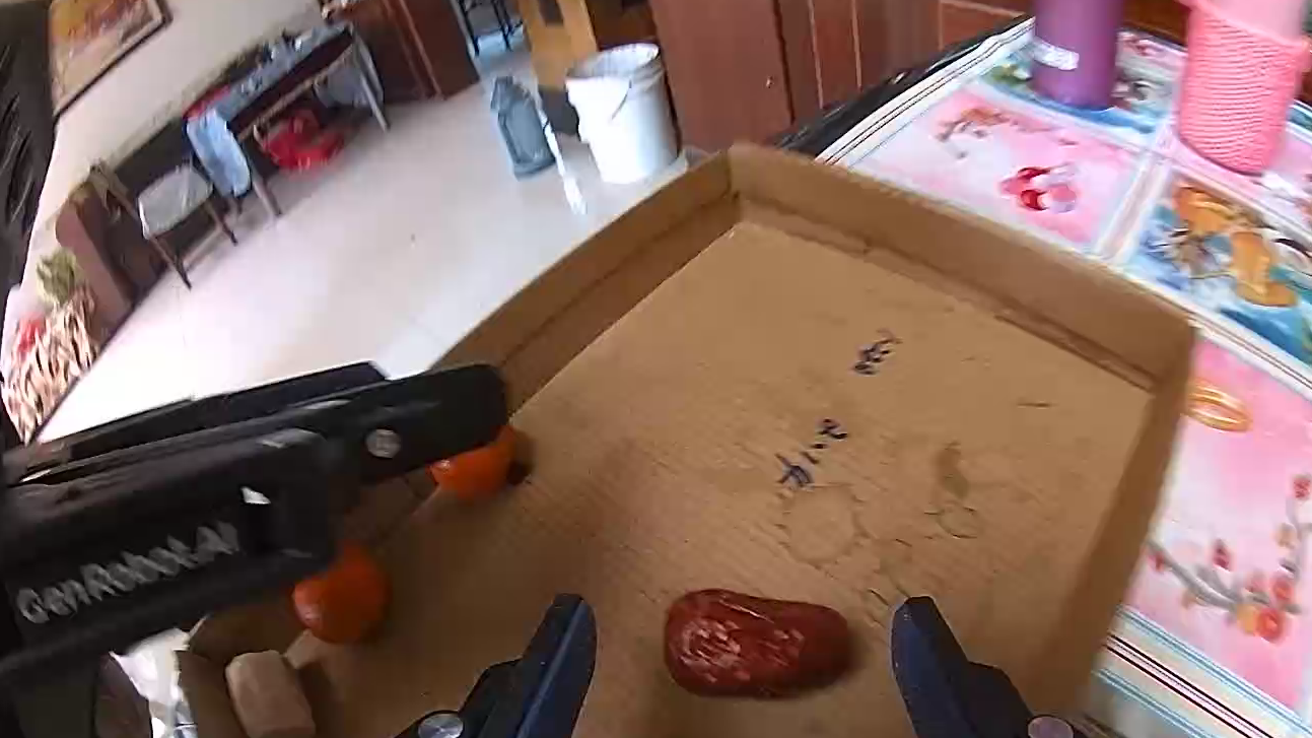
(1) I need the length of the red date at (x=730, y=643).
Solution: In real life, the red date at (x=730, y=643) is about 1.7 inches long.
